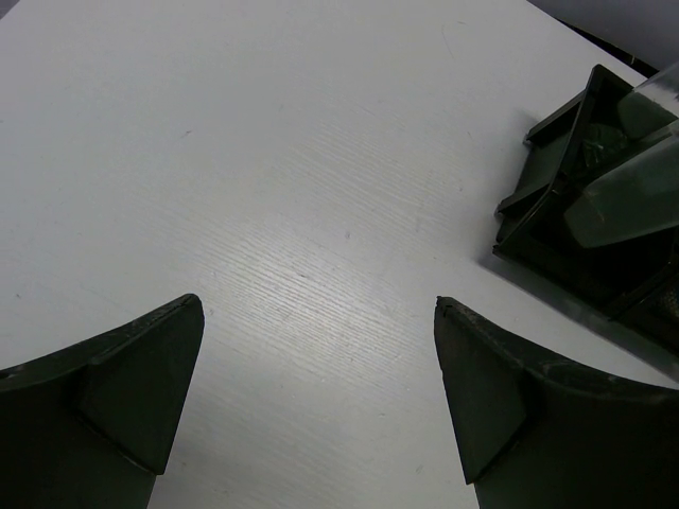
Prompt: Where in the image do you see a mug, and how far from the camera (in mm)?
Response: I can't find the mug in this picture.

